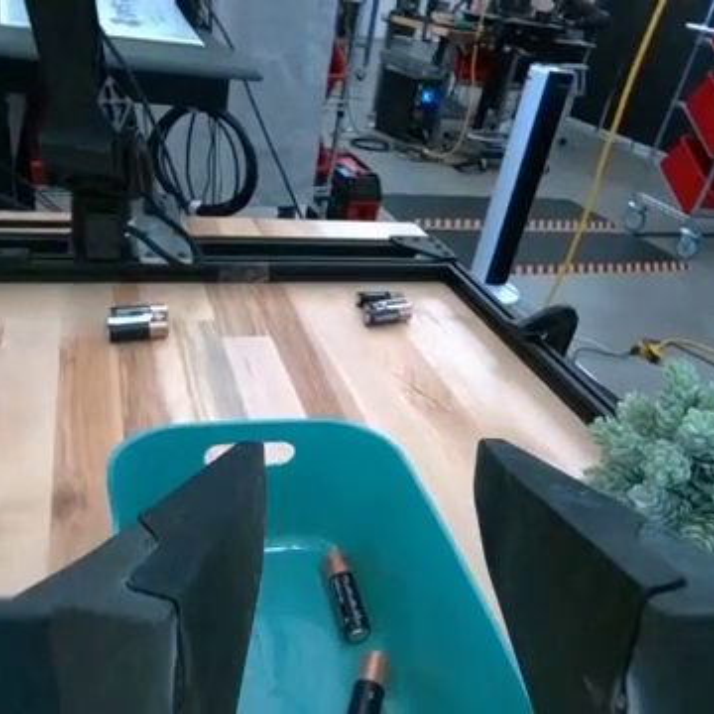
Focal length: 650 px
If this photo were flipped left-to-right, would the Duracell battery at x=346, y=595 be to the right or left of the silver-and-black AA battery at x=129, y=328? -> left
Turned a quarter turn clockwise, would the Duracell battery at x=346, y=595 sit above the silver-and-black AA battery at x=129, y=328 in the picture? -> no
If a flash went off at the camera, which object would its light reach last, the Duracell battery at x=346, y=595 or the silver-and-black AA battery at x=129, y=328? -> the silver-and-black AA battery
